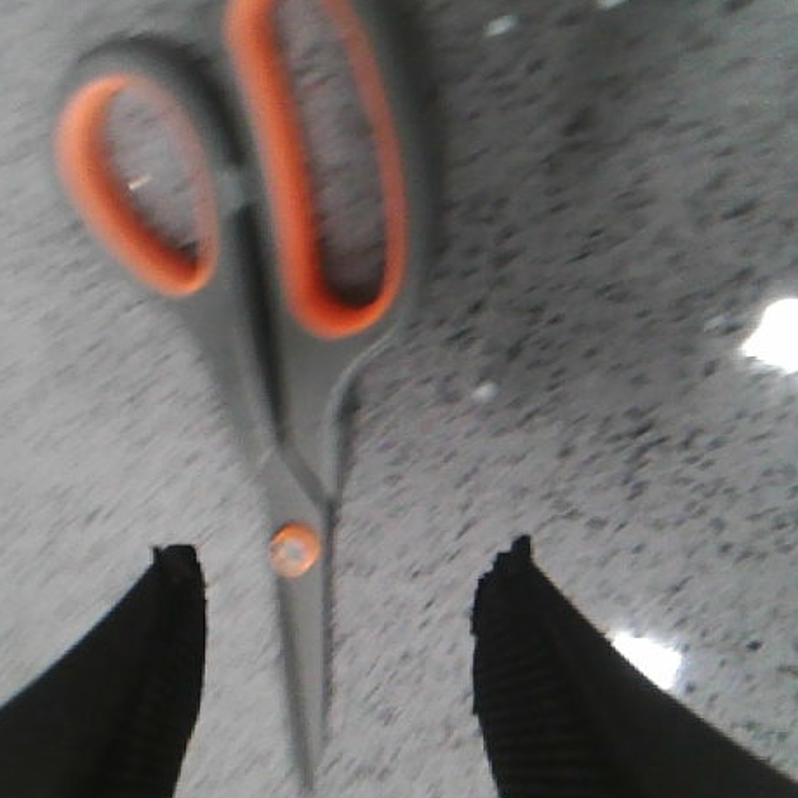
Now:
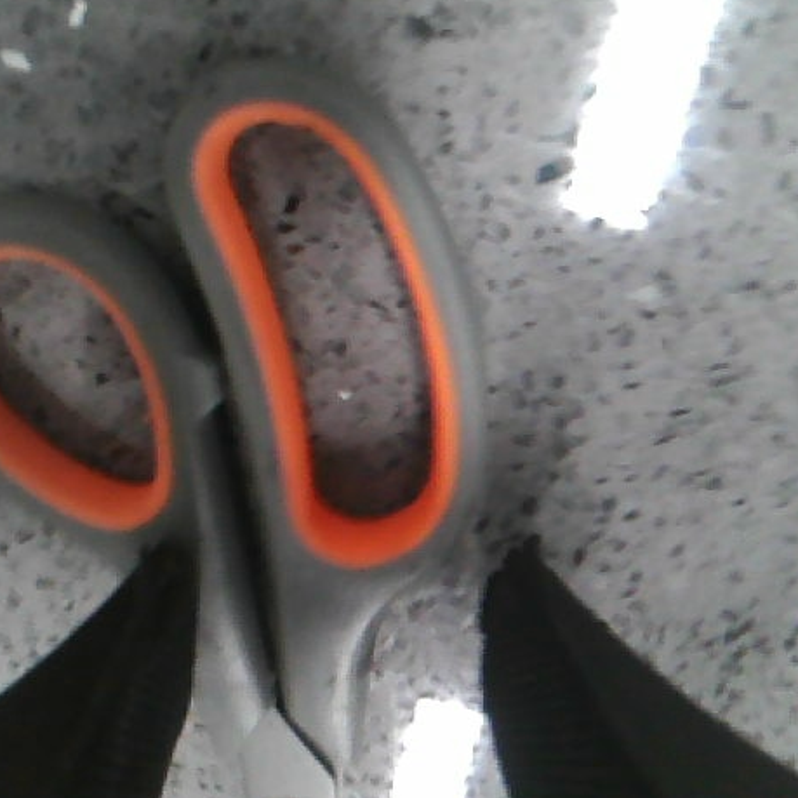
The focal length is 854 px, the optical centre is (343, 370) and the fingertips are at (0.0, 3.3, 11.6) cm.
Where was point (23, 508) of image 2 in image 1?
[130, 285]
